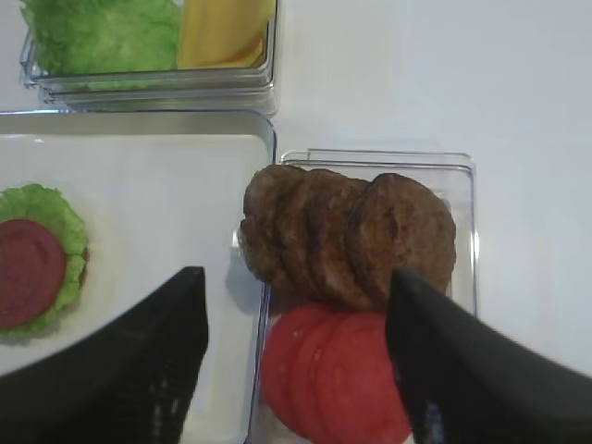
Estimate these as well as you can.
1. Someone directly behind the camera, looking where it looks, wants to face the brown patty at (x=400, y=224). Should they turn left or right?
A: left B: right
B: right
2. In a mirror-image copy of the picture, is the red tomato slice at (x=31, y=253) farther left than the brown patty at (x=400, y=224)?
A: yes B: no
B: no
